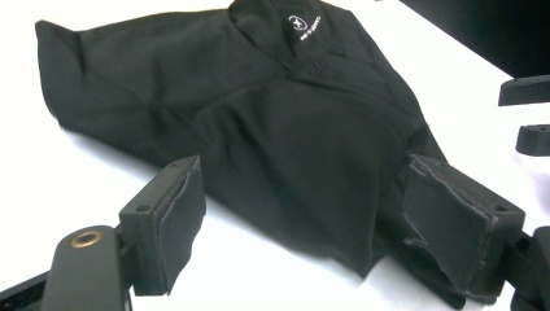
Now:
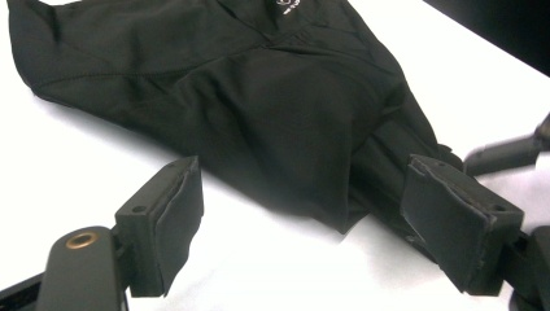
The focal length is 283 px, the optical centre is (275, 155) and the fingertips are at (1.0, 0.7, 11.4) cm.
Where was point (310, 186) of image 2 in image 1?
[332, 227]
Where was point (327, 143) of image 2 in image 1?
[350, 186]
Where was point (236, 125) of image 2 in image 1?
[259, 163]
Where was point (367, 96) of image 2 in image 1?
[390, 138]
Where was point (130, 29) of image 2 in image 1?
[152, 56]
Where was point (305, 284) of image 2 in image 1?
out of view
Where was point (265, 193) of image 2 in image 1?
[283, 231]
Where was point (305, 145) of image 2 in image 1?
[328, 187]
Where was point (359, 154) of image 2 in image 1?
[385, 202]
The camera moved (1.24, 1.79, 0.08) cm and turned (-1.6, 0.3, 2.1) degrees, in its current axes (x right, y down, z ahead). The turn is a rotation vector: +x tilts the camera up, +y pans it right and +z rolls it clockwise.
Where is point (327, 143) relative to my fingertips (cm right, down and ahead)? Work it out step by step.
In image 1: (350, 186)
Lens distortion: small
With the camera's turn undone = (350, 186) rotated by (1.6, -0.3, -2.1) degrees = (349, 175)
Shift in y = 175 - 143 = 32 px
Pixels from centre = 175 - 155 = 20 px
Depth = (focal length × move down - pixels from centre × move ahead) / shift = (283 × 1.79 - 20 × 0.08) / 32 = (506.57 - 1.6) / 32 = 504.97 / 32 = 15.8 cm
Right of the camera = (x - centre x) × depth / focal length = (327 - 275) × 15.8 / 283 = 2.9 cm
Down from the camera = (y - centre y) × depth / focal length = (143 - 155) × 15.8 / 283 = -0.7 cm
From the fingertips = (right, down, depth) - fingertips = (2.9, -0.7, 15.8) - (1.0, 0.7, 11.4) = (1.9, -1.4, 4.4) cm
Between the fingers? no
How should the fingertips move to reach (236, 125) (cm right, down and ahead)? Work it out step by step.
In image 1: (259, 163)
Lens distortion: small
With the camera's turn undone = (259, 163) rotated by (1.6, -0.3, -2.1) degrees = (258, 156)
Shift in y = 156 - 125 = 31 px
Pixels from centre = 156 - 155 = 1 px
Depth = (focal length × move down - pixels from centre × move ahead) / shift = (283 × 1.79 - 1 × 0.08) / 31 = (506.57 - 0.08) / 31 = 506.49 / 31 = 16.3 cm
Right of the camera = (x - centre x) × depth / focal length = (236 - 275) × 16.3 / 283 = -2.2 cm
Down from the camera = (y - centre y) × depth / focal length = (125 - 155) × 16.3 / 283 = -1.7 cm
From the fingertips = (right, down, depth) - fingertips = (-2.2, -1.7, 16.3) - (1.0, 0.7, 11.4) = (-3.2, -2.4, 4.9) cm
Between the fingers? no
